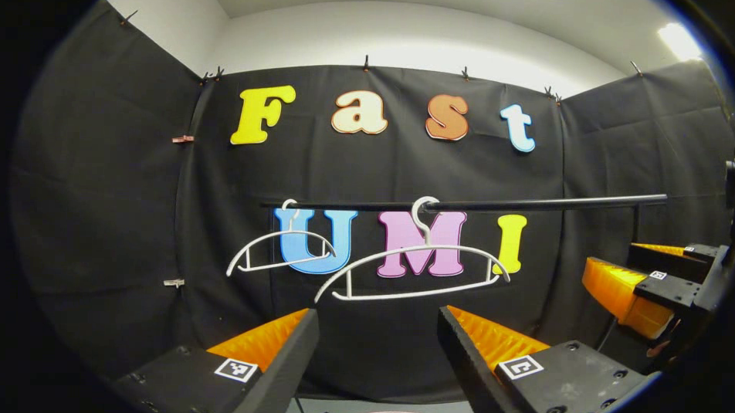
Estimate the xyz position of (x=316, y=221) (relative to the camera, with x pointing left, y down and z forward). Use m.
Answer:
(0.198, 0.069, 0.949)

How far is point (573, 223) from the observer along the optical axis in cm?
90.3

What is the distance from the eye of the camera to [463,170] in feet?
3.213

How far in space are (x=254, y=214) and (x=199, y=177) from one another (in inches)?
14.04

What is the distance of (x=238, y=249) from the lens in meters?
0.931

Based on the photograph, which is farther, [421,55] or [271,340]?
[421,55]

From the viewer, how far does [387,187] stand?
98.6 cm

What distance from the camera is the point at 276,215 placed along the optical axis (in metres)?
0.944

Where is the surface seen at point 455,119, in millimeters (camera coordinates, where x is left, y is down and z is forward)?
(-397, -444, 994)

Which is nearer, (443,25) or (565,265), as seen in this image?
(565,265)

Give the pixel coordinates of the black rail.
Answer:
[546,203]

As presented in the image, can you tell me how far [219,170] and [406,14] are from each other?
5.036ft

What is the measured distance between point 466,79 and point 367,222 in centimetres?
92.1

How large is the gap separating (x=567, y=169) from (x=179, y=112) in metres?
1.955

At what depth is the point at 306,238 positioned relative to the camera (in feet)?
3.072

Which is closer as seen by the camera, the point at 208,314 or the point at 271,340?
the point at 271,340

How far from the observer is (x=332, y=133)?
0.992m

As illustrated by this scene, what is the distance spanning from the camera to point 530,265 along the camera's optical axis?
93.7 centimetres
